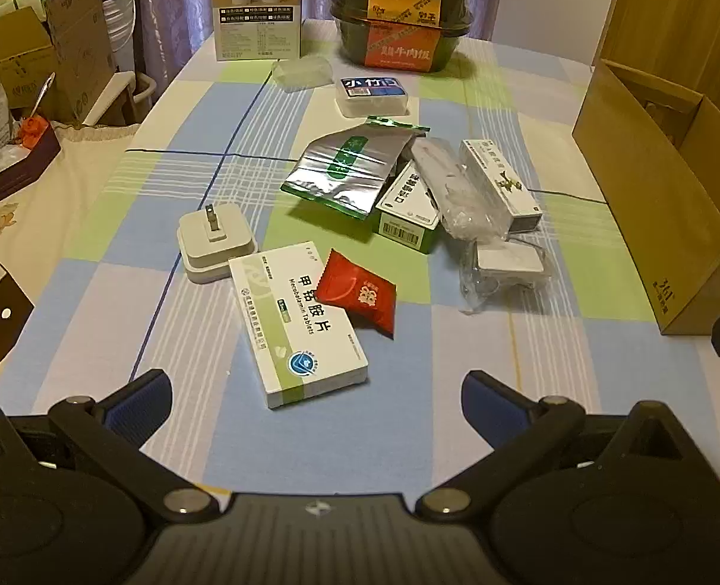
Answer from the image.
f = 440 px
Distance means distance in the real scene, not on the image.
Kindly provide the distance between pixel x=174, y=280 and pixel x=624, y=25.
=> 0.93 meters
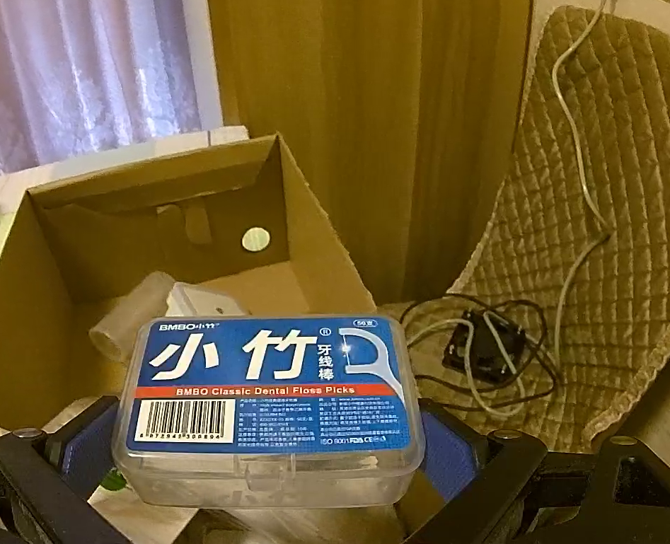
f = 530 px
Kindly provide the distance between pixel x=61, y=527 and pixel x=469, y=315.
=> 0.82 meters
